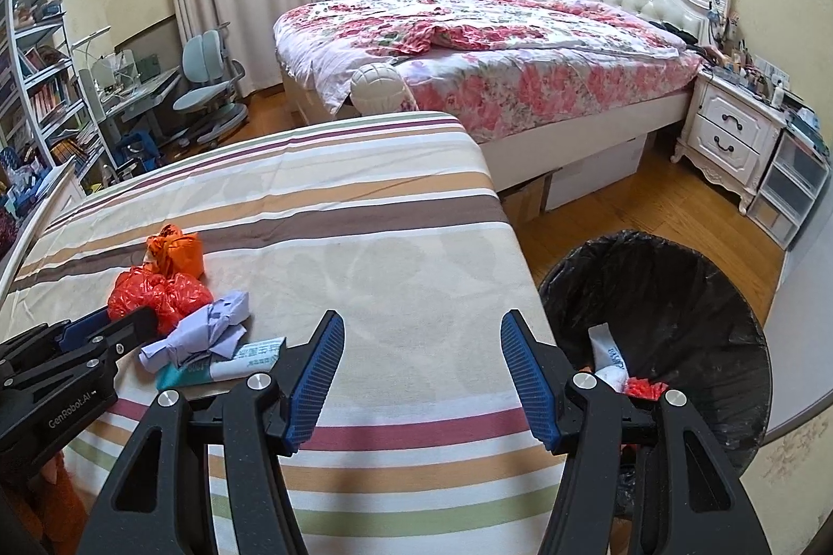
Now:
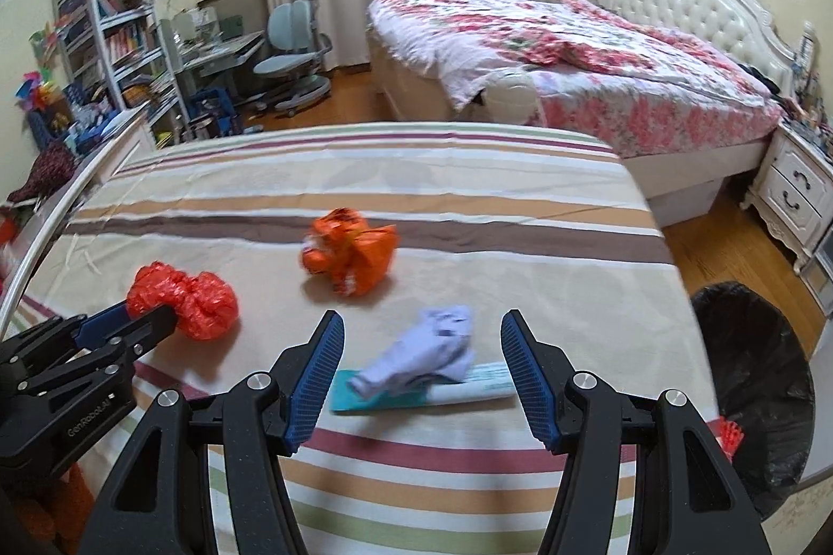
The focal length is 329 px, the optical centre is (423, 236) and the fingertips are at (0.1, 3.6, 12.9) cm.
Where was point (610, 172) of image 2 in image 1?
[441, 142]
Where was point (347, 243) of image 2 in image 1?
[164, 252]
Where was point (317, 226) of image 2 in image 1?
[148, 243]
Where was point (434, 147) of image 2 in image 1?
[271, 156]
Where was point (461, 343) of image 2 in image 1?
[225, 323]
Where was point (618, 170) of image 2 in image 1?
[454, 139]
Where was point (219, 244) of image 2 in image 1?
[106, 274]
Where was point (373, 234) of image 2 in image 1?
[180, 242]
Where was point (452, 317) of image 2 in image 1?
[224, 302]
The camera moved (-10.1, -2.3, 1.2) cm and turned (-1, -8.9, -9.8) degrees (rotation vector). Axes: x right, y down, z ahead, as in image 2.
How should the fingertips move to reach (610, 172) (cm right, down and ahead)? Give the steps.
Same point in image 1: (441, 142)
Lens distortion: too large to triangulate
Estimated depth ≈ 27.8 cm
Right of the camera ≈ 18.1 cm
Down from the camera ≈ -6.2 cm
From the fingertips = (right, down, depth) - fingertips = (18.1, -6.2, 27.8) - (0.1, 3.6, 12.9) = (18.0, -9.8, 14.9) cm
Between the fingers? no
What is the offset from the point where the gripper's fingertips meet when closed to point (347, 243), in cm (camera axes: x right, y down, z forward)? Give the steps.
Same point in image 1: (164, 252)
Lens distortion: too large to triangulate
Estimated depth ≈ 17.9 cm
Right of the camera = (x - centre x) × depth / focal length = (347 - 423) × 17.9 / 329 = -4.1 cm
Down from the camera = (y - centre y) × depth / focal length = (243 - 236) × 17.9 / 329 = 0.4 cm
From the fingertips = (right, down, depth) - fingertips = (-4.1, 0.4, 17.9) - (0.1, 3.6, 12.9) = (-4.2, -3.2, 5.0) cm
Between the fingers? no
